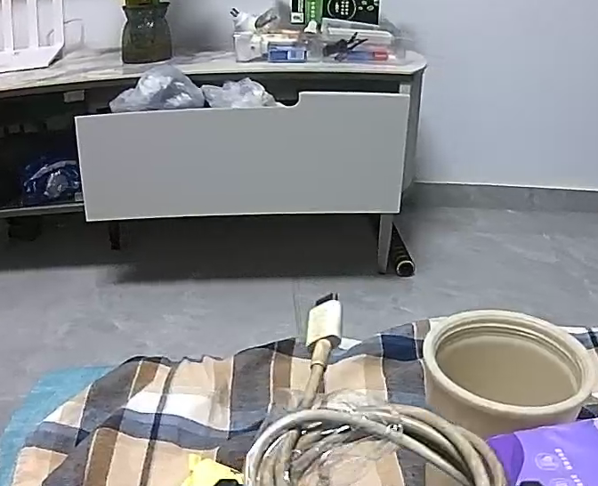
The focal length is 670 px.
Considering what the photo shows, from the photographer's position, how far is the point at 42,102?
4.186ft

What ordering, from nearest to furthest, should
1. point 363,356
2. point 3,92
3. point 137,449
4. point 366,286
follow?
1. point 137,449
2. point 363,356
3. point 3,92
4. point 366,286

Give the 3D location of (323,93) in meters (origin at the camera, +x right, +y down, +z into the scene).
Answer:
(0.040, -0.270, 1.161)

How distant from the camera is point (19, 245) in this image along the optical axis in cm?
157.2

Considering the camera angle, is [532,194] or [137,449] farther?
[532,194]

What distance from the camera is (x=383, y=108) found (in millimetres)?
1178

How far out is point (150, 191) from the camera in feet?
4.005

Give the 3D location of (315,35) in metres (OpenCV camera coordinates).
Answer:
(0.027, -0.445, 1.357)

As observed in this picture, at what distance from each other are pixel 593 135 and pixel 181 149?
1171mm

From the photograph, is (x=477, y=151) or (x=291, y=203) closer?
(x=291, y=203)

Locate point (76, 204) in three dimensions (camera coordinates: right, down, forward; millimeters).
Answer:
(-466, -90, 1322)

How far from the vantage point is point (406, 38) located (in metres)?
1.590

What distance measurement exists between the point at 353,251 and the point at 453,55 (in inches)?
22.64

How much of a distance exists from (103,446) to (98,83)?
98.9 centimetres

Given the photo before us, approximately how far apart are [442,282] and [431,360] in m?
1.131

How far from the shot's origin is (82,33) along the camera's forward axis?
4.928ft

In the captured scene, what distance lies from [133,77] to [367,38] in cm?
49.9

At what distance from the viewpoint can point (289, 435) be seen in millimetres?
159

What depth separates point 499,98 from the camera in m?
1.668

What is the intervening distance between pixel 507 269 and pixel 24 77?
1.163 metres

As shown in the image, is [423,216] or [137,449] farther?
[423,216]

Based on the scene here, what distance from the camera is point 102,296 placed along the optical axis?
1.359 metres

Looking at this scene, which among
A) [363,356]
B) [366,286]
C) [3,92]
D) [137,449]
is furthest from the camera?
[366,286]
